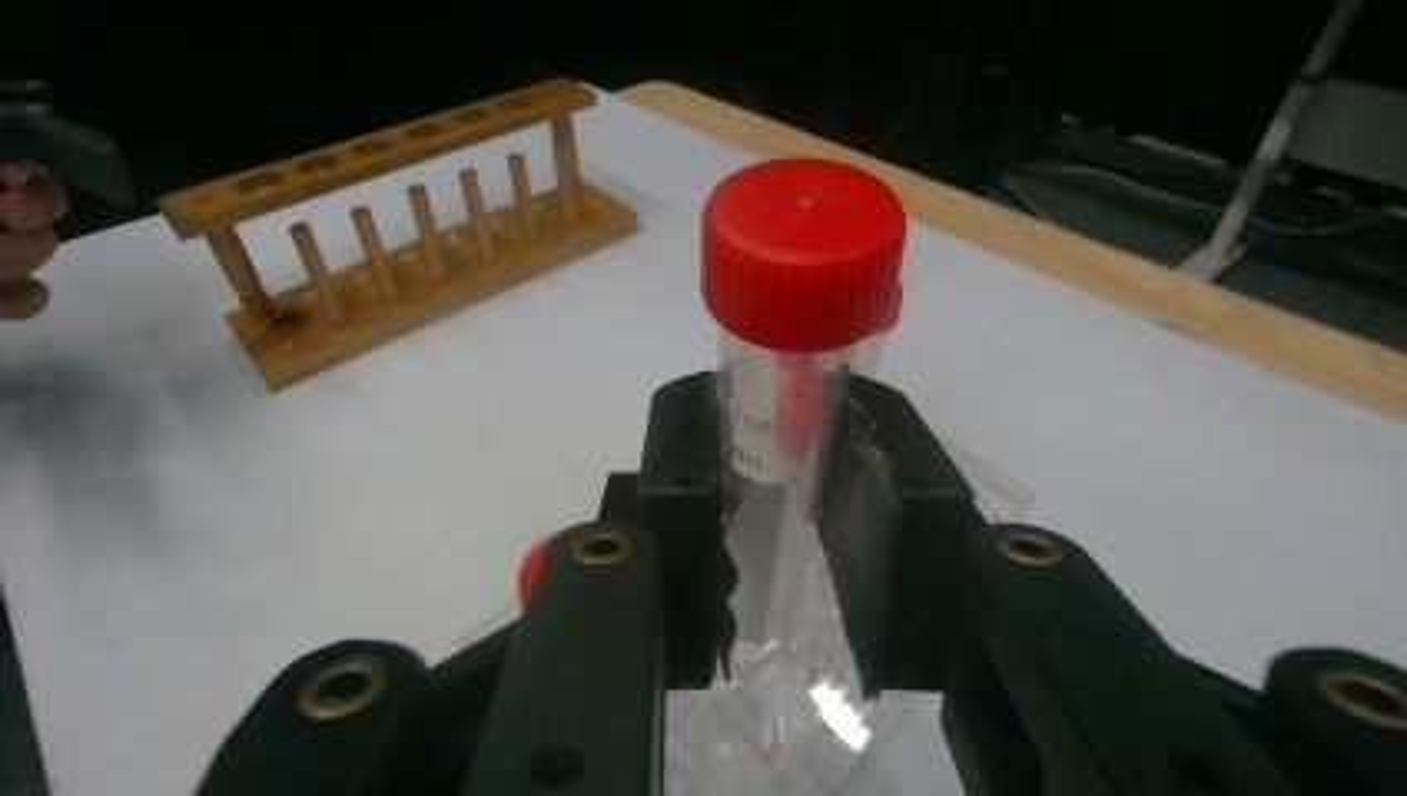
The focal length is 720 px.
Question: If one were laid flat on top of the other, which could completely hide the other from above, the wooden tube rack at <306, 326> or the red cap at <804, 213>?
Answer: the wooden tube rack

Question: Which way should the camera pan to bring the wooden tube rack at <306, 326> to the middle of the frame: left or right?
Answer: left

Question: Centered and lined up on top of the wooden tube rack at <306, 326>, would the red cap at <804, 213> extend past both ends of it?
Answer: no

